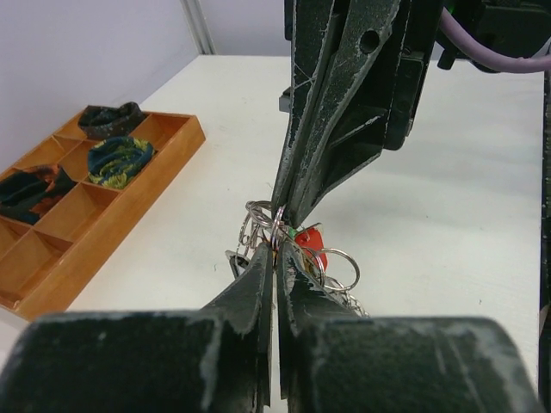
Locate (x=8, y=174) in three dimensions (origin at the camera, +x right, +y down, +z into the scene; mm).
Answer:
(-428, -50, 521)

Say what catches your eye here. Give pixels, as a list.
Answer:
- keyring [256, 228]

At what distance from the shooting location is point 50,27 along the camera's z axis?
0.547 metres

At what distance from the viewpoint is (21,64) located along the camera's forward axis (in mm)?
522

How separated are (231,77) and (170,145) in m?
0.283

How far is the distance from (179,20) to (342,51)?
777 millimetres

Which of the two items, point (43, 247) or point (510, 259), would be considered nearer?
point (510, 259)

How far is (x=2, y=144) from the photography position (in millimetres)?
522

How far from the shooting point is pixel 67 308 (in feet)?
1.243

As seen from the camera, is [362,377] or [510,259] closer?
[362,377]

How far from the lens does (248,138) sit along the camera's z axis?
0.536 m

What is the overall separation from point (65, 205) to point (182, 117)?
0.209 meters

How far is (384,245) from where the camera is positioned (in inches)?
14.03

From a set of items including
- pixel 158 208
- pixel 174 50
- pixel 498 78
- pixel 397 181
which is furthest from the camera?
pixel 174 50

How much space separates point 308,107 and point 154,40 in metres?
0.727

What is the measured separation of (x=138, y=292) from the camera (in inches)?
14.78

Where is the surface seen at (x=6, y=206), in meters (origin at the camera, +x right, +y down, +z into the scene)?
(-0.354, 0.001, 0.428)

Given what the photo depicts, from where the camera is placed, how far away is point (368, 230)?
0.375m
